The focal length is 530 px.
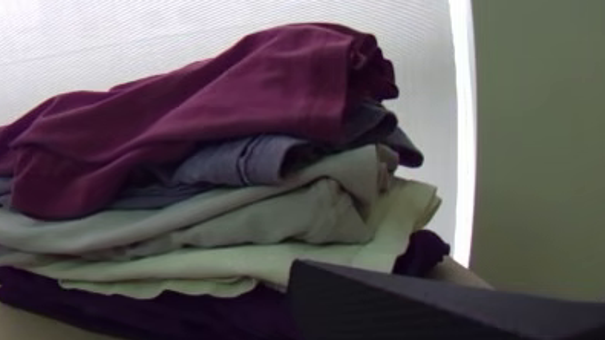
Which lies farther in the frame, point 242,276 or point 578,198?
point 578,198

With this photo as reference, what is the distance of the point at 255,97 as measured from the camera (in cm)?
28.8

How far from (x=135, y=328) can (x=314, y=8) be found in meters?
0.463

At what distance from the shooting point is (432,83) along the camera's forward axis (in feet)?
2.459

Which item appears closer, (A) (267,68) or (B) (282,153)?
(B) (282,153)

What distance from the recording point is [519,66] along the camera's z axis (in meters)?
0.707

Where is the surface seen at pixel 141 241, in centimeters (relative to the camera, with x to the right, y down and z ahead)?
(-9.3, 4.3, 29.8)

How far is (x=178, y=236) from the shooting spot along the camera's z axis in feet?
0.940

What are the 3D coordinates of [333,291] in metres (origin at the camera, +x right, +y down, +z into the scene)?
(0.006, 0.022, 0.096)

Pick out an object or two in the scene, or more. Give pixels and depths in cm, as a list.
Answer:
- maroon cloth (222, 111): 28.5 cm

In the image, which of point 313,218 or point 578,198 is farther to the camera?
point 578,198

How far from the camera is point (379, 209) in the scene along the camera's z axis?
0.305 m

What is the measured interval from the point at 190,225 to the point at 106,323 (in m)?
0.113

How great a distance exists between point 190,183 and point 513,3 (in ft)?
1.946

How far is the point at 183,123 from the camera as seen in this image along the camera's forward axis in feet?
0.958

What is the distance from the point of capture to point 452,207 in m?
0.828

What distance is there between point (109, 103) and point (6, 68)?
281 mm

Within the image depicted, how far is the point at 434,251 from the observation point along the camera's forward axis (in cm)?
38.3
